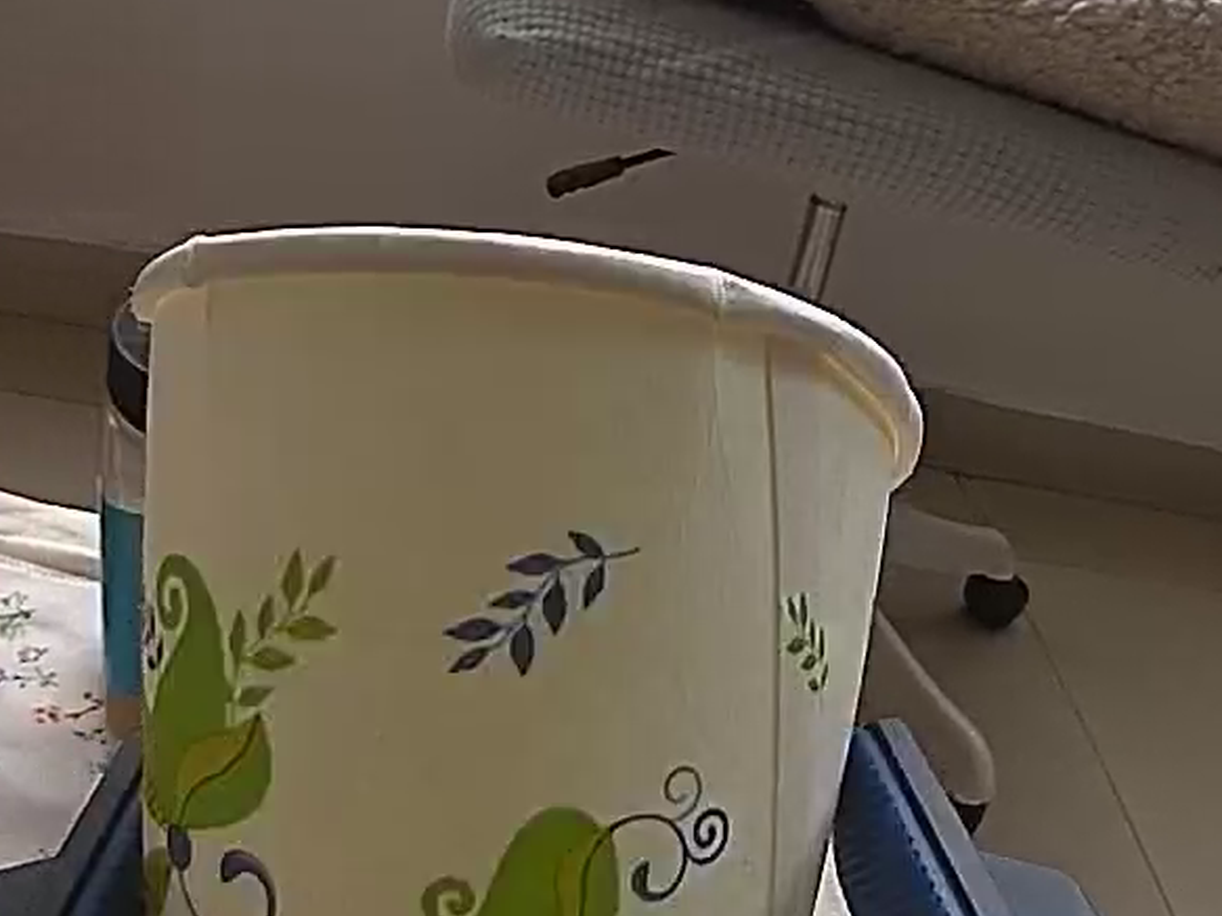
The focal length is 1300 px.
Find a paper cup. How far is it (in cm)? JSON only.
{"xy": [514, 535], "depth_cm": 8.5}
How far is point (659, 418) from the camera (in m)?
0.088
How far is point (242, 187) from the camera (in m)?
1.270
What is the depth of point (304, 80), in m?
1.221
